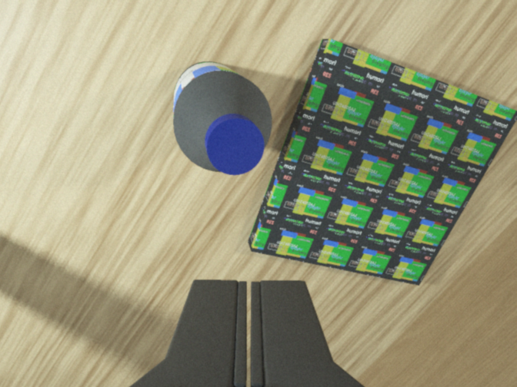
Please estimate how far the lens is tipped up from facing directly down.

Approximately 25 degrees.

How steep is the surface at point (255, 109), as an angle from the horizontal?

Approximately 62 degrees.

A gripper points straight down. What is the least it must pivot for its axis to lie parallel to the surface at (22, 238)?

Approximately 90 degrees.

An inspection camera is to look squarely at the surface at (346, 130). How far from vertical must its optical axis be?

Approximately 0 degrees.

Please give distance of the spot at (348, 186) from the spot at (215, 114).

Approximately 0.225 metres.

